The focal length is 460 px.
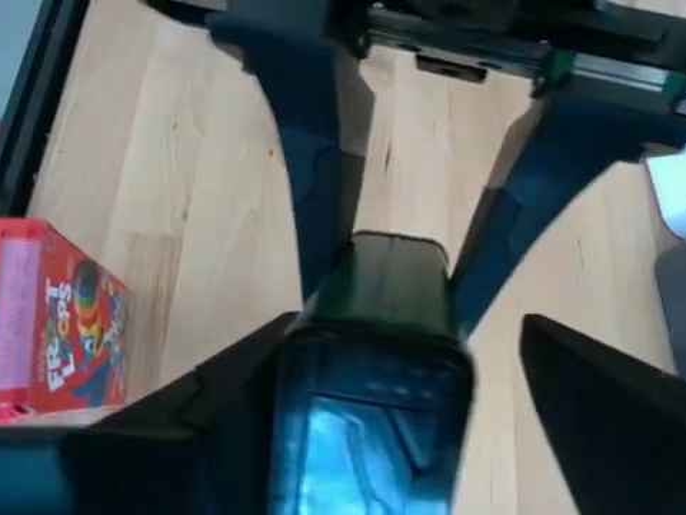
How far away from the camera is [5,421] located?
0.17m

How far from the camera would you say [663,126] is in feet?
0.27

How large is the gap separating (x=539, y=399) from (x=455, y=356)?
3.4 cm

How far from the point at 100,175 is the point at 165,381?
0.14 m

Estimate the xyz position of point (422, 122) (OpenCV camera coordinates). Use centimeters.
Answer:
(6.5, -11.0, 37.4)

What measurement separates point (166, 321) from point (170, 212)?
2.90 inches

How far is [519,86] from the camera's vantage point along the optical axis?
40.2 cm

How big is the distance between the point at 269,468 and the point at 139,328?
242 mm

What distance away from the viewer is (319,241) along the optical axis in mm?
114

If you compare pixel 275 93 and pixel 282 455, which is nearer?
pixel 282 455

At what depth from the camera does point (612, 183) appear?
389 mm

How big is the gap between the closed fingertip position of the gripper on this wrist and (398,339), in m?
0.03

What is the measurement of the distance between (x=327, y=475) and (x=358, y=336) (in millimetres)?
23

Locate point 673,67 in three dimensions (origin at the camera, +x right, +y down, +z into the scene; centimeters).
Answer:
(7.1, -4.1, 9.4)

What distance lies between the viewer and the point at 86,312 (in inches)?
9.00

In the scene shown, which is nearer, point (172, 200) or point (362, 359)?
point (362, 359)

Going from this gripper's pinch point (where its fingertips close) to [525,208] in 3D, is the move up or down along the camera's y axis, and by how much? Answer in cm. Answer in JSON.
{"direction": "up", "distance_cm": 2.9}

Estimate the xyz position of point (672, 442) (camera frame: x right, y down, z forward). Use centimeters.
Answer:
(4.3, 2.4, 5.8)

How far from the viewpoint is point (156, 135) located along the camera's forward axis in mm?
335

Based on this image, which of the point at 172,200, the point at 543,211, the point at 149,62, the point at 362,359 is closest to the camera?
the point at 362,359

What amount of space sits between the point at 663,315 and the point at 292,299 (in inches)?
11.78

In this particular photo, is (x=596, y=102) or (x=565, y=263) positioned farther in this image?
(x=565, y=263)

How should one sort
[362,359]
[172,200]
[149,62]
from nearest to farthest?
[362,359]
[172,200]
[149,62]

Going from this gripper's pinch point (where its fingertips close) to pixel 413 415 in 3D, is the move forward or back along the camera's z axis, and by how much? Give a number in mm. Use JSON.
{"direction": "back", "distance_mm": 34}

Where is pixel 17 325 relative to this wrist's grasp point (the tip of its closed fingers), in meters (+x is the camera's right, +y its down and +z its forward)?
(-0.134, 0.006, 0.065)

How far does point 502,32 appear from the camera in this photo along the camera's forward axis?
103 millimetres

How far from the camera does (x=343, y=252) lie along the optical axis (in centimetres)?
12.2
